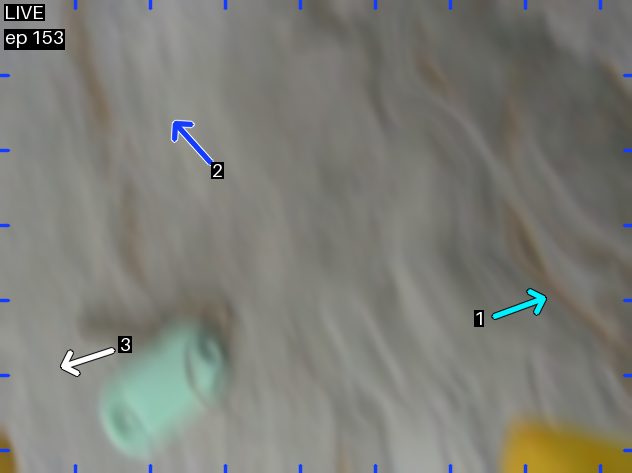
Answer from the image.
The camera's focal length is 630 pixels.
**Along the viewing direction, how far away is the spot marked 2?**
19.5 cm.

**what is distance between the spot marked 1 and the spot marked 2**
11.9 cm.

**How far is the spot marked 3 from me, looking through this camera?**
20.0 cm.

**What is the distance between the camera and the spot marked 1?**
16.9 cm.

